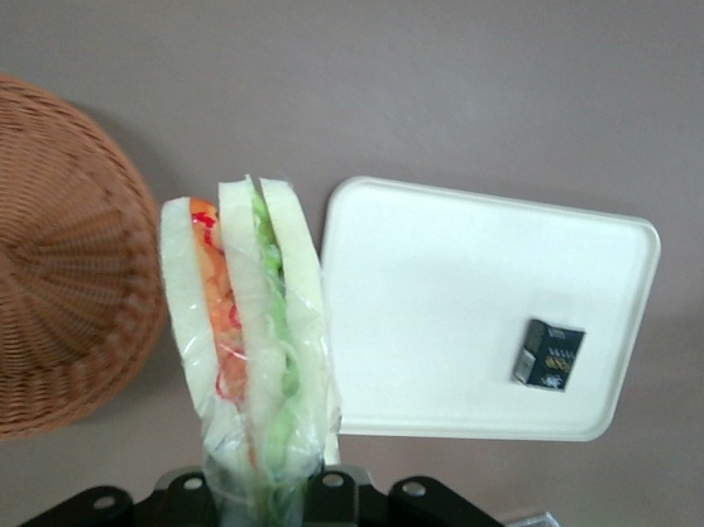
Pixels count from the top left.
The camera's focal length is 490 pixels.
Out of the point at (699, 484) and the point at (263, 36), which is closer in? Tell me briefly.
The point at (263, 36), I think.

For this image, determine the depth of the point at (178, 201). (Unit: mm) Tell me briefly.
The camera is 177 millimeters from the point at (178, 201).

how far is the point at (263, 36) from the point at (587, 226) in real life
(Unit: mm) Tell me briefly.
It comes to 383 millimeters.

How far is the point at (587, 226) from where the picture was taken? (Unit: mm) Tell me briefly.
Its depth is about 537 millimeters.

Nearer to camera: the point at (437, 461), or the point at (506, 58)? Tell me briefly.
The point at (506, 58) is closer.

Has the point at (593, 77) got more than 400 millimeters of space between it and the camera? Return a boolean.
true

